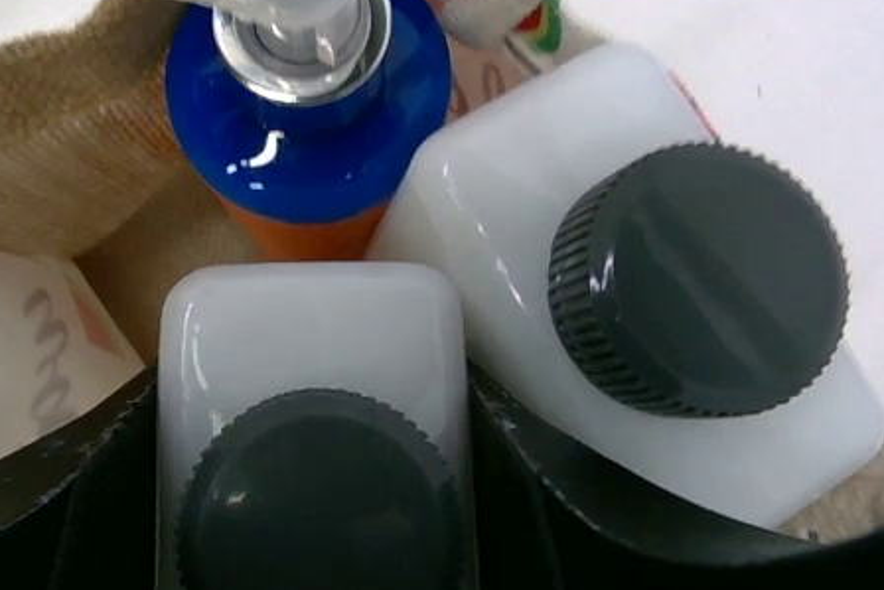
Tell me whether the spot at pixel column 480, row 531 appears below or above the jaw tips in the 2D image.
Below
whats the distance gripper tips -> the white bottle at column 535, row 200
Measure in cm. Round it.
6 cm
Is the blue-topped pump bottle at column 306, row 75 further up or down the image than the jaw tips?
Up
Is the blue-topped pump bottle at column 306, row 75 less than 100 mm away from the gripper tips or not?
Yes
